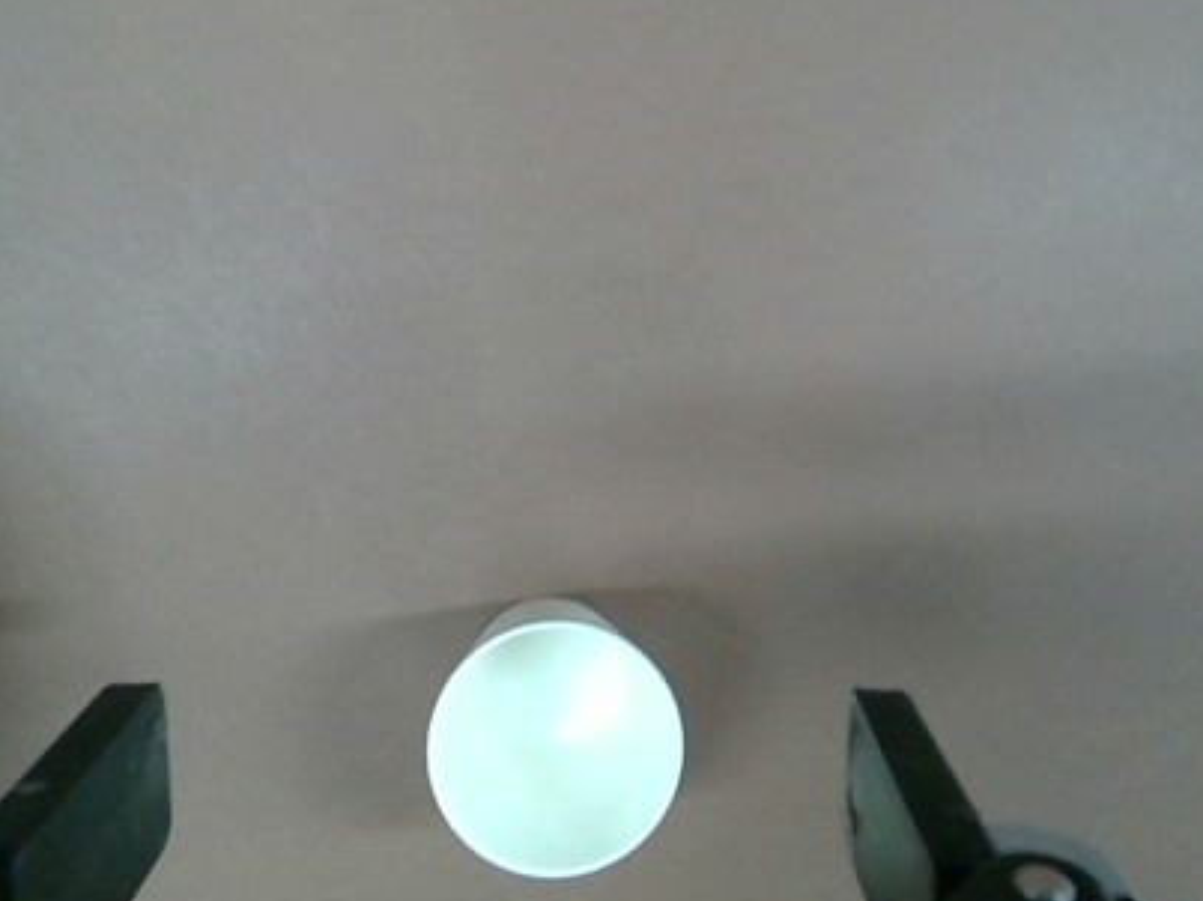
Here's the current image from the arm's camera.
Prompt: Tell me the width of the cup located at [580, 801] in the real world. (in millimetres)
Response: 76 millimetres

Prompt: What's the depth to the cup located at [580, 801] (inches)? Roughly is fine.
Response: 14 inches

